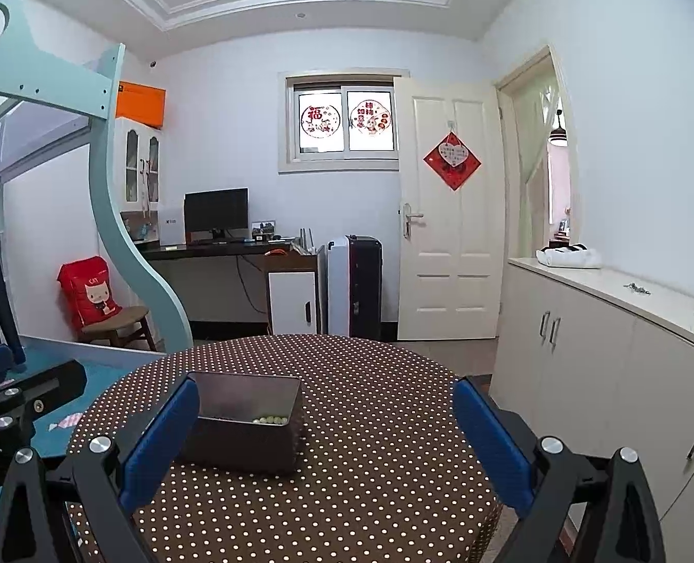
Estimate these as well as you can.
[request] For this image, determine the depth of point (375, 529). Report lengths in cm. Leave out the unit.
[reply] 20.2
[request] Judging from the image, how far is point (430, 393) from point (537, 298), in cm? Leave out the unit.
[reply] 88.2
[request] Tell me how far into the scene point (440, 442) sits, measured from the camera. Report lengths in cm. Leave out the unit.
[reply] 31.4
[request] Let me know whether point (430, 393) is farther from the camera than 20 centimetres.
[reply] yes
